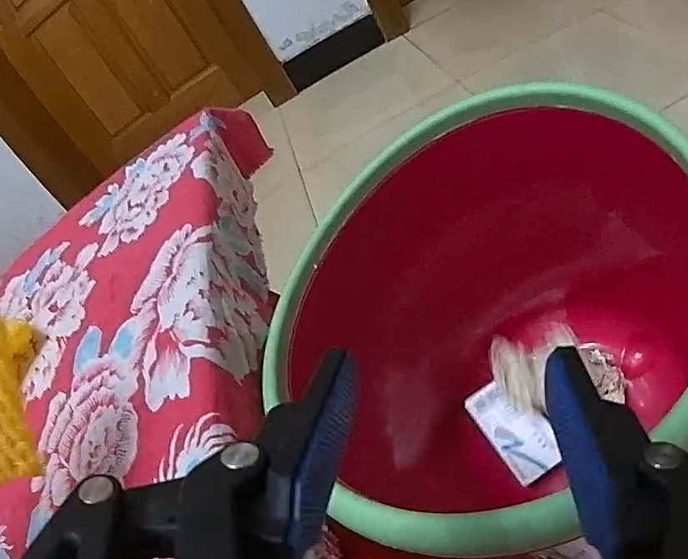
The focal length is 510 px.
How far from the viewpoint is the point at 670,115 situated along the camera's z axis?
2.823ft

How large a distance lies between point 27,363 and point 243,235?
0.696ft

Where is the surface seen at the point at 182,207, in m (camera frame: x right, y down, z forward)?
(-0.119, -0.050, 0.358)

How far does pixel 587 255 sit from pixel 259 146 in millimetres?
343

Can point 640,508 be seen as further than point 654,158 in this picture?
No

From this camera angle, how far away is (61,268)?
0.420 meters

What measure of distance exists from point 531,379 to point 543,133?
20.8 cm

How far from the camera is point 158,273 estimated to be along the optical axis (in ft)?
1.053

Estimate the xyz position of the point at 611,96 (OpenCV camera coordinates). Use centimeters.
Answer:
(13.3, -9.2, 22.0)

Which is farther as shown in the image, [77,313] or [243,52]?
[243,52]

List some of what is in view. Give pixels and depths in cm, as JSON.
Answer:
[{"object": "crumpled white paper ball", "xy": [521, 360], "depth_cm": 39.9}, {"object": "small card", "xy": [515, 438], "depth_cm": 36.8}]

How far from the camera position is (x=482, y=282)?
0.387m

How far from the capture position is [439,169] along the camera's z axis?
316 mm

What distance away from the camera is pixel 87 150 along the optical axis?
5.985 ft

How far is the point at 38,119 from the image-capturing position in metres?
1.609

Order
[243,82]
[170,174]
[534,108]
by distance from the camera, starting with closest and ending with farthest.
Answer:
[534,108] → [170,174] → [243,82]

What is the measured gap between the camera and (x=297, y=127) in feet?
5.061

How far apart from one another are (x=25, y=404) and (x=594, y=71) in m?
1.267
